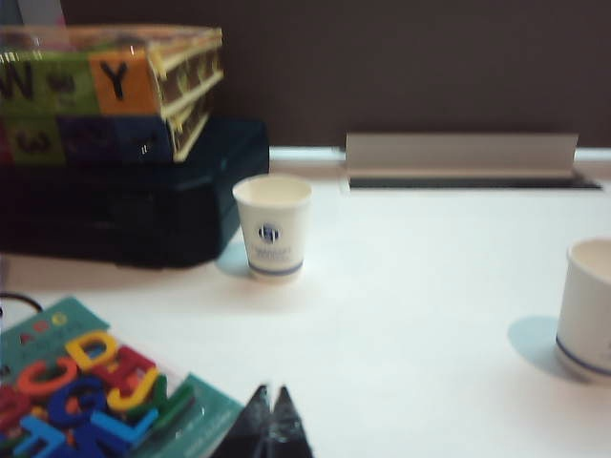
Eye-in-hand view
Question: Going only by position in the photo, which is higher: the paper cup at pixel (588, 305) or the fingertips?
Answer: the paper cup at pixel (588, 305)

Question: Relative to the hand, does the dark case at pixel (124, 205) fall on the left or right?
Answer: left

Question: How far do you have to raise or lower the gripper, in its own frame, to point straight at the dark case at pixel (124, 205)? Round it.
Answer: down 10 cm

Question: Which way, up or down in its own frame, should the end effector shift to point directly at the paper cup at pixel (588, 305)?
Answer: down

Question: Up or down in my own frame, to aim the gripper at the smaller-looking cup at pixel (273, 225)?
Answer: down

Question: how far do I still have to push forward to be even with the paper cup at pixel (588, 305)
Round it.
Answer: about 17 cm

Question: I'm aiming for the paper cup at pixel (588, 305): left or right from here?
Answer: right

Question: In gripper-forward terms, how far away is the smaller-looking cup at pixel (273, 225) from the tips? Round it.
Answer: about 27 cm

